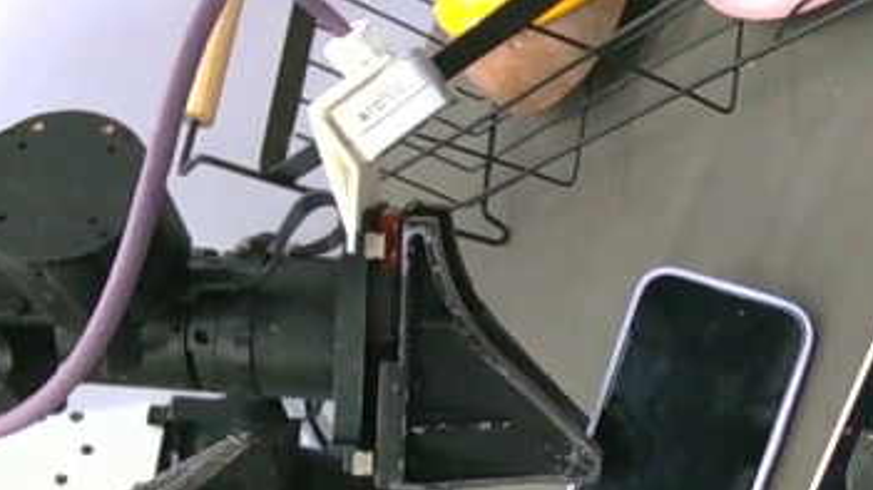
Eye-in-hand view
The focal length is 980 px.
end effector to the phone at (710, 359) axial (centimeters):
18.4
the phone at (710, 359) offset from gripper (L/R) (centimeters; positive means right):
6.0
